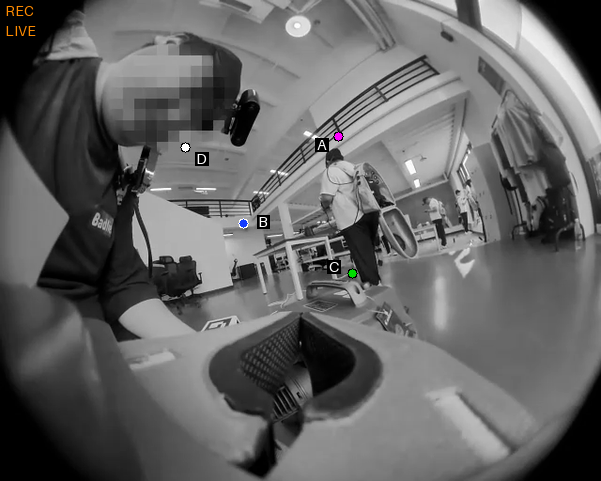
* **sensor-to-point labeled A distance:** 2.55 metres.
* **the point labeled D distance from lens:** 4.35 metres.
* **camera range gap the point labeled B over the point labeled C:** 3.50 metres.
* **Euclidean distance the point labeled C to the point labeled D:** 7.79 metres.
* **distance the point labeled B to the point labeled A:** 4.89 metres.
